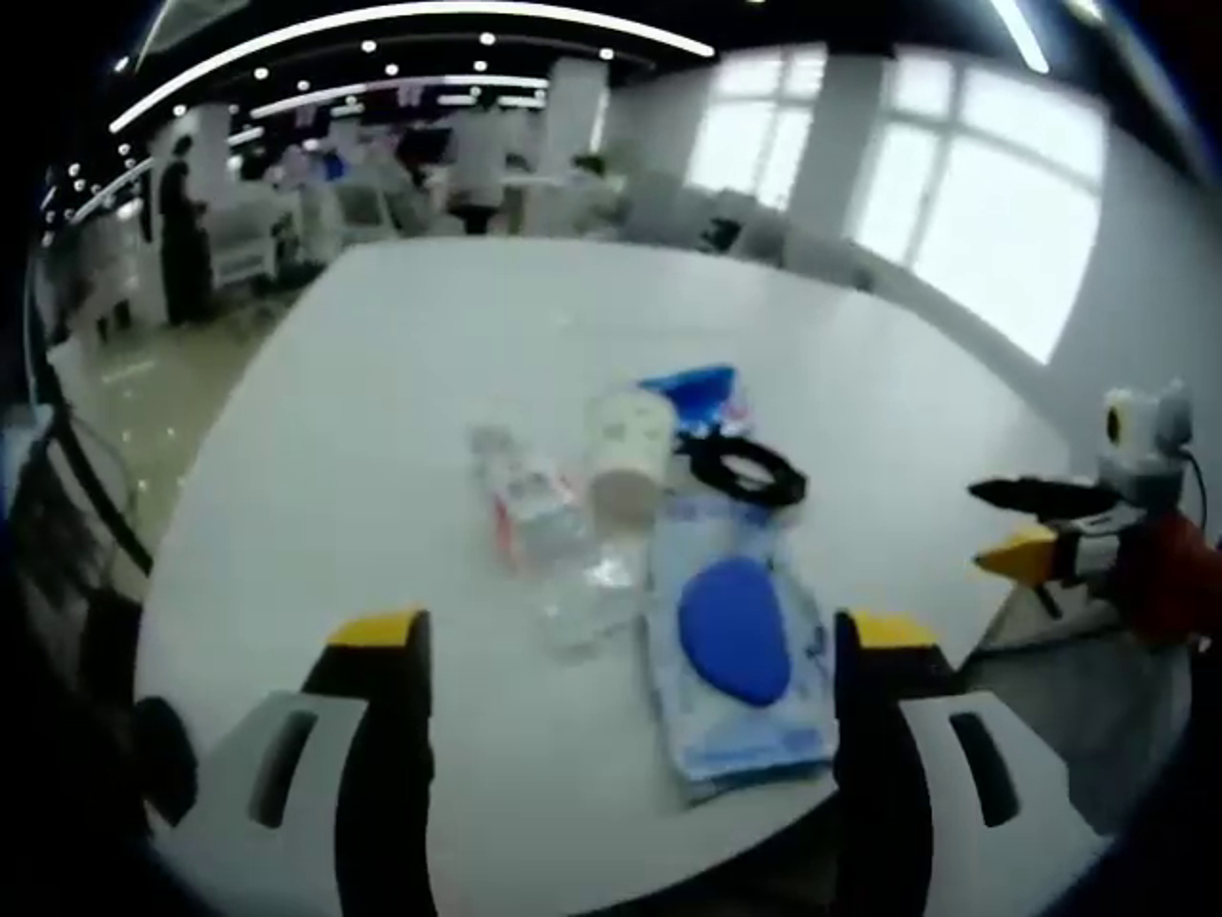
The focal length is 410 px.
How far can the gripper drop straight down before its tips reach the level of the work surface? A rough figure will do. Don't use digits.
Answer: four inches
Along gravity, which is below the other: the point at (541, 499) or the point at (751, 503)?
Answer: the point at (751, 503)
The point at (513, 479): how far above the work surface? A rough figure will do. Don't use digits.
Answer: two inches
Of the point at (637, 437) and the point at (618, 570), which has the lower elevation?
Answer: the point at (618, 570)
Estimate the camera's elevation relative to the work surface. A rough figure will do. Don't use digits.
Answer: nine inches
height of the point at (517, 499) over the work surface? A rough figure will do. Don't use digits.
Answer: two inches
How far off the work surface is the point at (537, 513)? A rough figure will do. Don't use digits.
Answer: two inches
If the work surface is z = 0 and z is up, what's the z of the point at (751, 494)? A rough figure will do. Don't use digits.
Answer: one inch
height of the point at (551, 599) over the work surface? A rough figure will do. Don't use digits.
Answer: zero inches
